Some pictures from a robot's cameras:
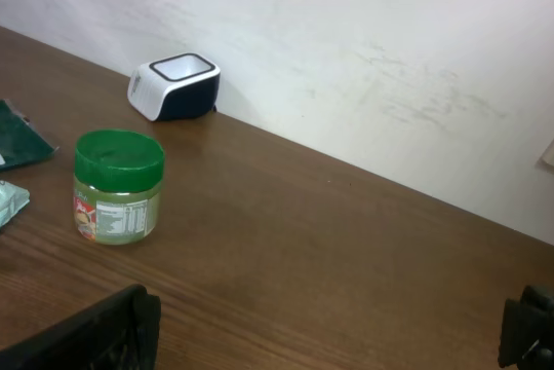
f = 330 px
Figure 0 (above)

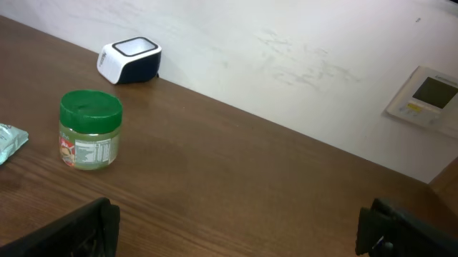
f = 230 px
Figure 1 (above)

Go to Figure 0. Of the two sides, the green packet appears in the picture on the left.
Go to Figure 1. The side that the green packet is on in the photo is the left.
